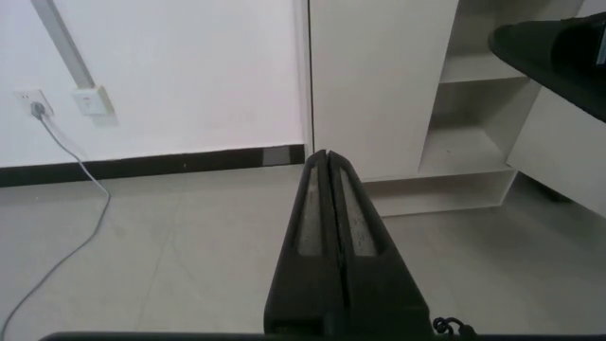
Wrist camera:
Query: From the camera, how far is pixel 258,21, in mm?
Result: Approx. 575mm
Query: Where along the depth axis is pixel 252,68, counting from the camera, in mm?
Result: Approx. 627mm
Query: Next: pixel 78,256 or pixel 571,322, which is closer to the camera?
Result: Pixel 571,322
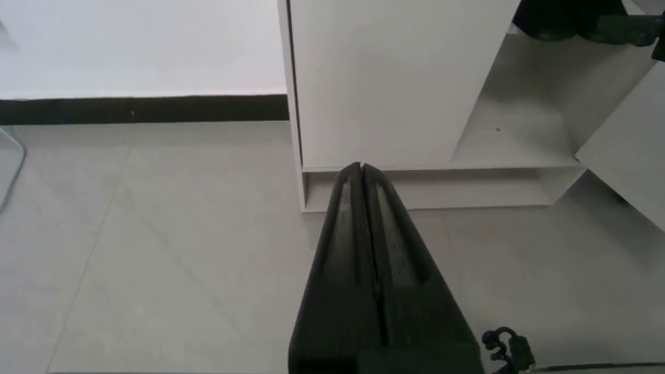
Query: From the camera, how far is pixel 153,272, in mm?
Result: Approx. 479mm
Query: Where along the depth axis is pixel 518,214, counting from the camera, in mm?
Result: Approx. 562mm
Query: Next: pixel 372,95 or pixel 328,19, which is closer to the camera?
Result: Pixel 328,19
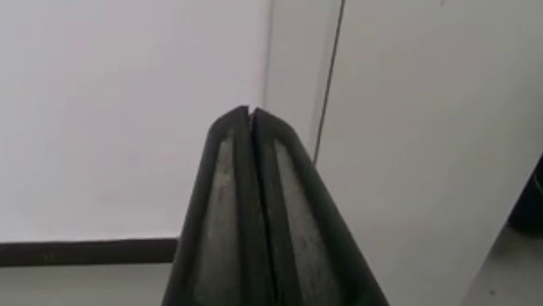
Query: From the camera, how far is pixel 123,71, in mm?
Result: Approx. 638mm
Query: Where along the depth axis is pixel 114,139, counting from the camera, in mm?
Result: Approx. 698mm
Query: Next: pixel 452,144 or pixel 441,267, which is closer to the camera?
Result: Pixel 452,144
